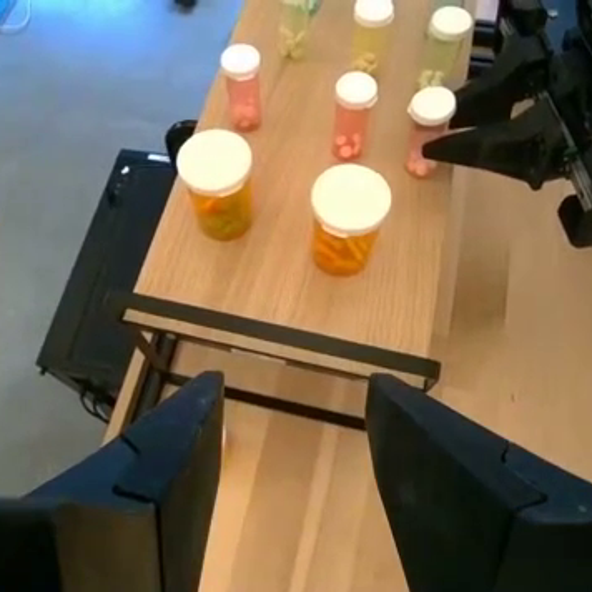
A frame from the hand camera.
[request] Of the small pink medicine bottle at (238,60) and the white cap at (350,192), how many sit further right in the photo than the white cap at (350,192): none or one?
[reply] none
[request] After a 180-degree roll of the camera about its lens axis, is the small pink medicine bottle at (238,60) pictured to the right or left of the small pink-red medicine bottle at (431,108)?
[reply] right
